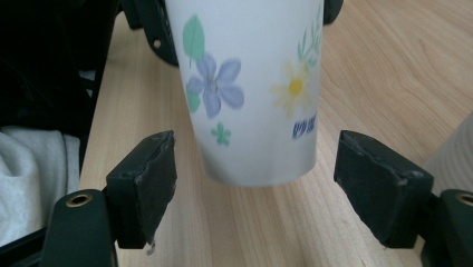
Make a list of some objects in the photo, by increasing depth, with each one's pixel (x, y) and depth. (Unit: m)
- white ribbed cup: [451, 166]; 0.123 m
- light grey cloth: [38, 168]; 0.231 m

